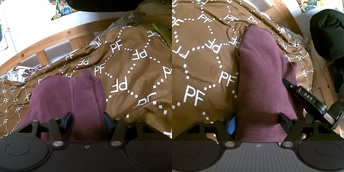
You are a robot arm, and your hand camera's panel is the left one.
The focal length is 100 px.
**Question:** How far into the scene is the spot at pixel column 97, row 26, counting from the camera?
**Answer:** 39 cm from the camera.

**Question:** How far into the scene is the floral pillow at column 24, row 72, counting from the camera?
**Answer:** 46 cm from the camera.

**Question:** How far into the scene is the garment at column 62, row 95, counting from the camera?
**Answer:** 17 cm from the camera.

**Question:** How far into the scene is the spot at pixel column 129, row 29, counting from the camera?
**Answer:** 19 cm from the camera.

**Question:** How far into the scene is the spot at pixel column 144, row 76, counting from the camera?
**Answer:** 14 cm from the camera.

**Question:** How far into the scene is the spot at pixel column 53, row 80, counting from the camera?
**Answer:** 20 cm from the camera.

